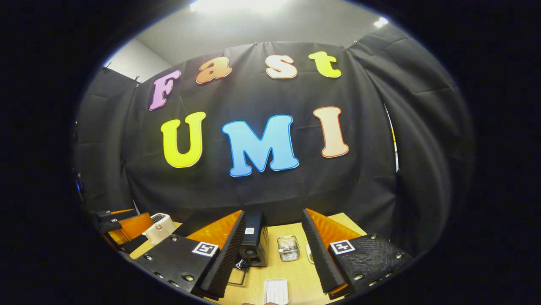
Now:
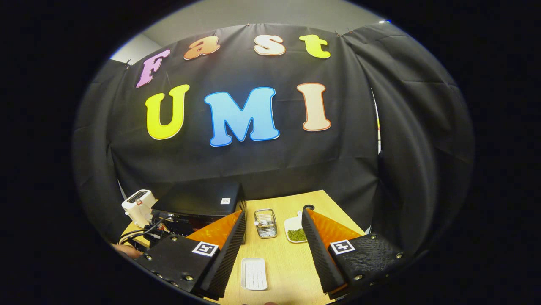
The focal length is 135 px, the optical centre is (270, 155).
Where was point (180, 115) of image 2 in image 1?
[198, 144]
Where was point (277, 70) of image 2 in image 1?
[292, 95]
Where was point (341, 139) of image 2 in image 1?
[359, 162]
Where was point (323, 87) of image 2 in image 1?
[338, 110]
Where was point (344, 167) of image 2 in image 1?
[363, 189]
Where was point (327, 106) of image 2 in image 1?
[344, 129]
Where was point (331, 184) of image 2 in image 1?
[351, 207]
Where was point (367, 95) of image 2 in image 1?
[381, 113]
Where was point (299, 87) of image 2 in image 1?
[315, 112]
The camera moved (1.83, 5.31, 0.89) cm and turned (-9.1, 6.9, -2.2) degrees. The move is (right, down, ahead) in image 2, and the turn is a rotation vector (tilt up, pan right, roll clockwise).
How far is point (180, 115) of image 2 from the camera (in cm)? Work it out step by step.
Match in image 1: (198, 144)
Lens distortion: too large to triangulate
Depth by eye ≈ 53.2 cm
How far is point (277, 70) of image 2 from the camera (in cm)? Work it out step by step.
Match in image 1: (292, 95)
Lens distortion: too large to triangulate
Depth by eye ≈ 54.9 cm
